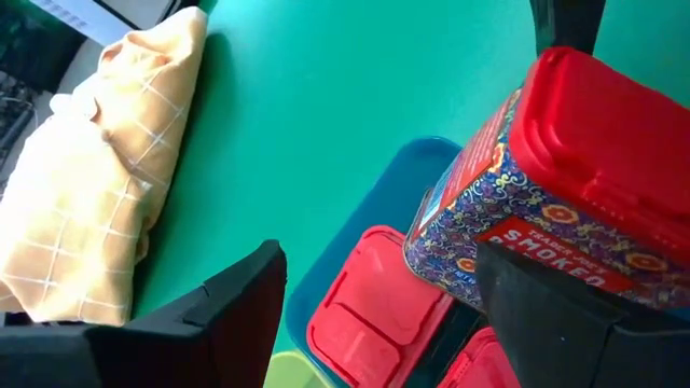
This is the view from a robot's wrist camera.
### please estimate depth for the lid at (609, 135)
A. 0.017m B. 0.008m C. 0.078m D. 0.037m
C

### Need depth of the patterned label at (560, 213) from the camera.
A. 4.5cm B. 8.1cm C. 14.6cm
B

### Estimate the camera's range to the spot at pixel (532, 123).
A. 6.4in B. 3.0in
B

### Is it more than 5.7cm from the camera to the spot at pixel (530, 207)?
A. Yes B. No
A

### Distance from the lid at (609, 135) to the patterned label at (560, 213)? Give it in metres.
0.020m

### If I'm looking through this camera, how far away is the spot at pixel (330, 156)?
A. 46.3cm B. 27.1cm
B

